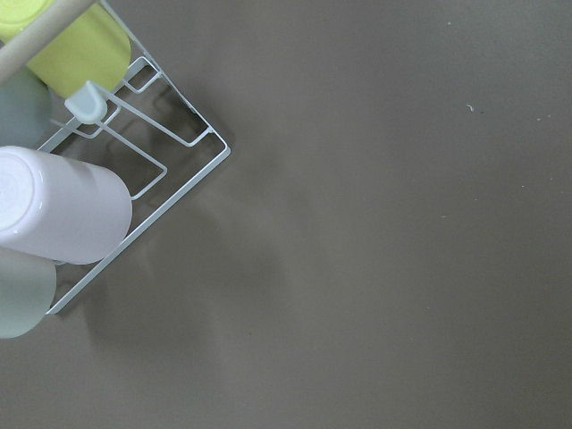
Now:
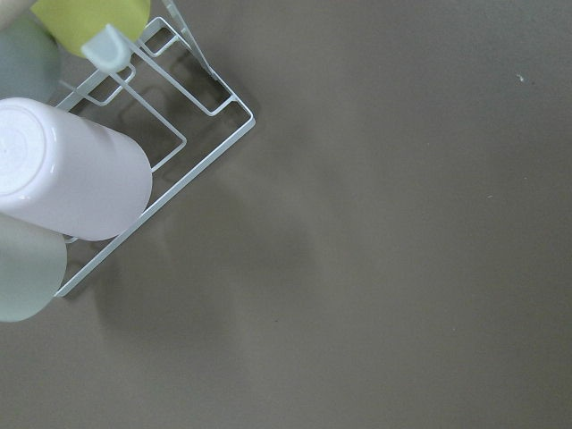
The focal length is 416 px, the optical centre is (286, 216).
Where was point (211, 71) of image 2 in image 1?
[189, 105]
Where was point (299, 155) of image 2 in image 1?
[270, 181]
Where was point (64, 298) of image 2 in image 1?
[56, 315]
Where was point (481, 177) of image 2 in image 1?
[435, 198]
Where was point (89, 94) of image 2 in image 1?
[78, 128]
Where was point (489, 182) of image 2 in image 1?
[442, 203]
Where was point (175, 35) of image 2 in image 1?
[157, 72]
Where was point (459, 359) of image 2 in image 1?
[417, 366]
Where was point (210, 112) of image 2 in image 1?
[188, 143]
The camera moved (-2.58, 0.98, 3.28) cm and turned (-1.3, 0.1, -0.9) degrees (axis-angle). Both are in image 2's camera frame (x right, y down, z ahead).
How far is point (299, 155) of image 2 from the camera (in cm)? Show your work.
In image 1: (270, 181)
Lens distortion: small
With the camera's turn undone = (270, 181) rotated by (1.3, -0.1, 0.9) degrees = (270, 171)
Disparity in x = 270 - 299 = -29 px
Pixels from centre = 270 - 286 = -16 px
Depth = (focal length × move right - pixels from centre × move ahead) / disparity = (416 × (-2.58) - (-16) × 3.28) / (-29) = (-1073.28 - (-52.48)) / (-29) = -1020.8 / (-29) = 35.2 cm
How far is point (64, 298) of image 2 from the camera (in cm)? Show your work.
In image 1: (56, 315)
Lens distortion: small
With the camera's turn undone = (56, 315) rotated by (1.3, -0.1, 0.9) degrees = (55, 302)
Disparity in x = 55 - 64 = -9 px, too small to triangulate
Depth ≈ 35.3 cm
